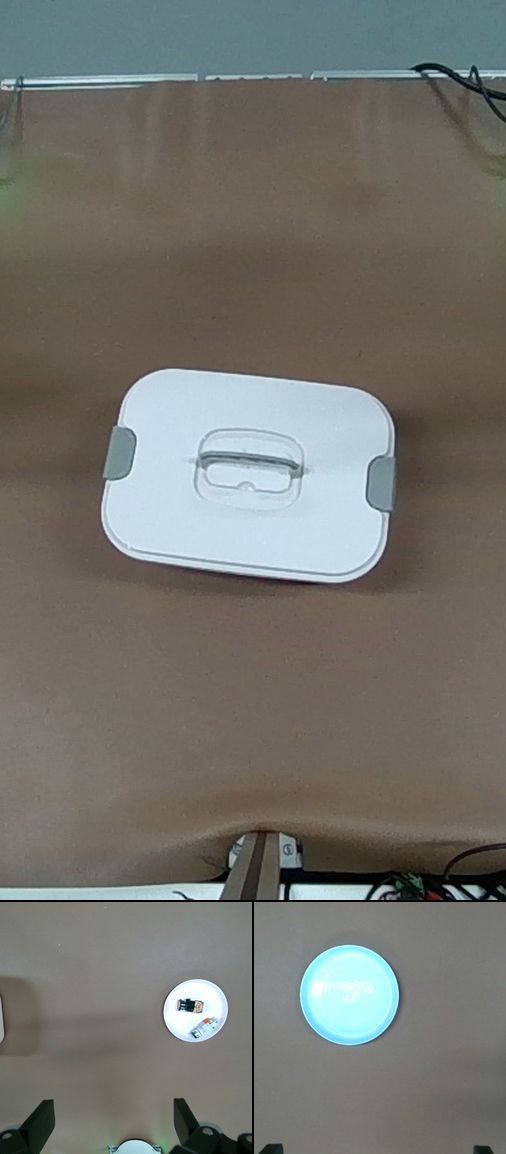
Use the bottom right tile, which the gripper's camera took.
**The empty light blue plate at (349, 995) width? No need to be exact.**
The empty light blue plate at (349, 995) is approximately 0.19 m in width.

**Checking: how far is the empty light blue plate at (349, 995) from my camera right now? No need to be exact.**
The distance between the lens and the empty light blue plate at (349, 995) is 0.61 m.

